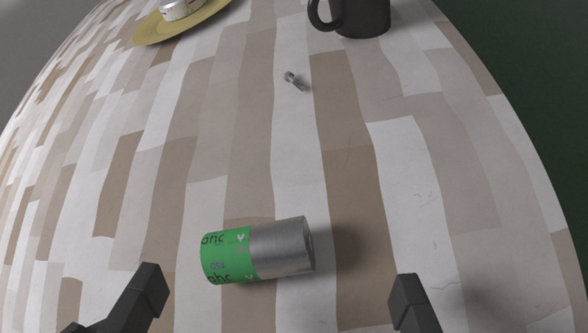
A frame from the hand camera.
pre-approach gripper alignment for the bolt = right by 0.1 in, up by 2.4 in
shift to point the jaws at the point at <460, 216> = right by 4.4 in, up by 0.1 in
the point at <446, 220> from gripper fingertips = 4.5 in
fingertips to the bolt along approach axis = 6.8 in
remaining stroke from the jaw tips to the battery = 1.1 in
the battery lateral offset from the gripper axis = left by 0.4 in
